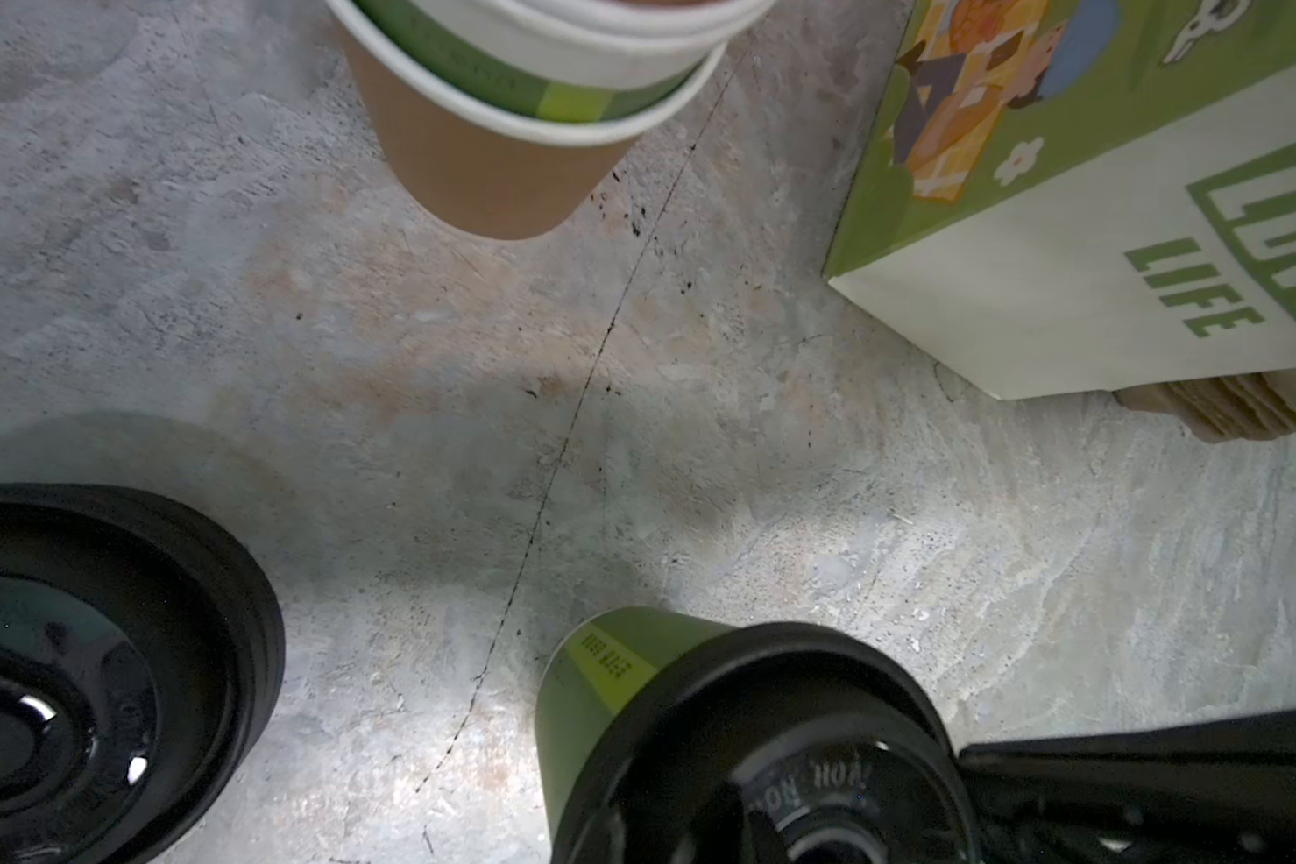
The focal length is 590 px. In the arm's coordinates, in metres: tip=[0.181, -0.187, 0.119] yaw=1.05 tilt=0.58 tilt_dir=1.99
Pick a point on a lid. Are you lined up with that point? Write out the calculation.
Lid: pixel (60, 622)
Where the gripper would land: (665, 842)
Gap right in the image: about -0.105 m
Gap up in the image: about 0.028 m
Image right, in the arm's axes = (cos(yaw), sin(yaw)) = (cos(1.05), sin(1.05)) = (0.498, 0.867)
Image up, in the arm's axes = (-sin(yaw), cos(yaw)) = (-0.867, 0.498)
Move = gap right * image right + gap up * image up = -0.105 * (0.498, 0.867) + 0.028 * (-0.867, 0.498) = (-0.077, -0.077) m
Target = tip + move = (0.181, -0.187) + (-0.077, -0.077) = (0.104, -0.264) m
Distance to move = sqrt((-0.077)^2 + (-0.077)^2) = 0.109 m
Lined up (within 0.02 m)? 0.109 >= 0.02, so no
